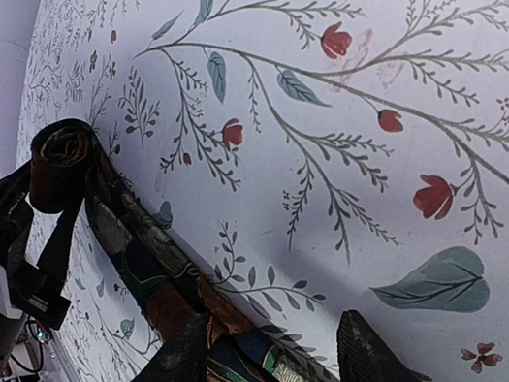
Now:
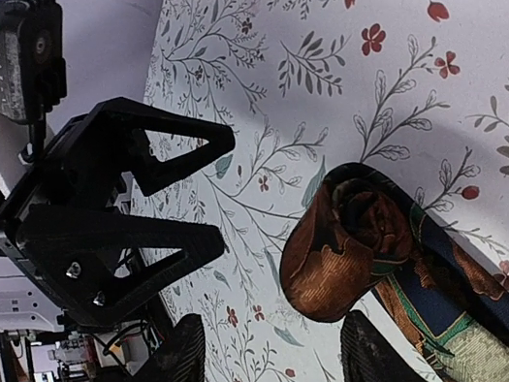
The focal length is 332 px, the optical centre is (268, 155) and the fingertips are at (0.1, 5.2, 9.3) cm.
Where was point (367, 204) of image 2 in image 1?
[68, 140]
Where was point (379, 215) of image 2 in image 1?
[74, 145]
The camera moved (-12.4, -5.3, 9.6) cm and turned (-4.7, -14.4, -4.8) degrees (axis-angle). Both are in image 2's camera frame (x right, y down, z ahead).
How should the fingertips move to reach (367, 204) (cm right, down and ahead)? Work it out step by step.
Match in image 1: (68, 140)
Lens distortion: too large to triangulate
Depth by eye: about 13.7 cm
Right of the camera: about 4.3 cm
Down from the camera: about 2.1 cm
From the fingertips = (right, down, depth) - fingertips = (4.3, 2.1, 13.7) - (0.1, 5.2, 9.3) = (4.2, -3.1, 4.4) cm
If I closed now, would that point be between the fingertips? no
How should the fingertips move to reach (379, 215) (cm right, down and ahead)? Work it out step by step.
Match in image 1: (74, 145)
Lens distortion: too large to triangulate
Depth by eye: about 13.4 cm
Right of the camera: about 4.7 cm
Down from the camera: about 2.6 cm
From the fingertips = (right, down, depth) - fingertips = (4.7, 2.6, 13.4) - (0.1, 5.2, 9.3) = (4.6, -2.6, 4.1) cm
If I closed now, would that point be between the fingertips? no
